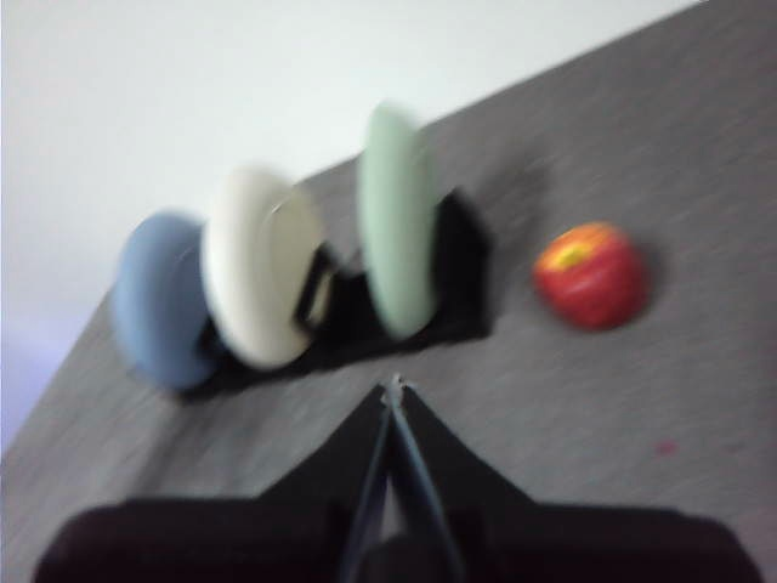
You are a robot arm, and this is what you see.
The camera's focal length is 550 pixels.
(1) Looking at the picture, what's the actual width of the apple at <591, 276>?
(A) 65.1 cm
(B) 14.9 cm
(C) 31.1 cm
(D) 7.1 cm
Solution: (D)
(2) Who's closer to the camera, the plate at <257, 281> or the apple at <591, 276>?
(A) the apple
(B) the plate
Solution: (A)
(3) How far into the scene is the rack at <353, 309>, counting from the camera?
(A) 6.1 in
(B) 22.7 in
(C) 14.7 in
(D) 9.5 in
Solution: (B)
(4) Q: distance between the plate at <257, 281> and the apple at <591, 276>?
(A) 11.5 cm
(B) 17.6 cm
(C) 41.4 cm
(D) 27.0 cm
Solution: (D)
